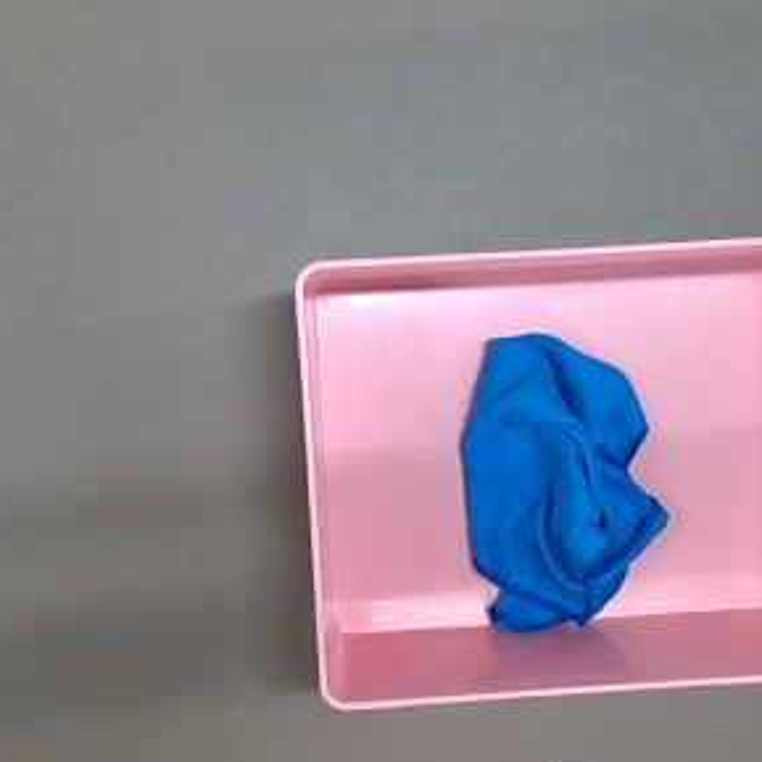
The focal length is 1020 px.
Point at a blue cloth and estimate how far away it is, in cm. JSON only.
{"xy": [560, 481], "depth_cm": 59.5}
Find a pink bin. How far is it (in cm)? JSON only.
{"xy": [597, 684], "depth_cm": 54.6}
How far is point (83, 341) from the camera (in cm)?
61.7
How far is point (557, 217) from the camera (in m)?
0.610
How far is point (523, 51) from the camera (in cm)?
59.9
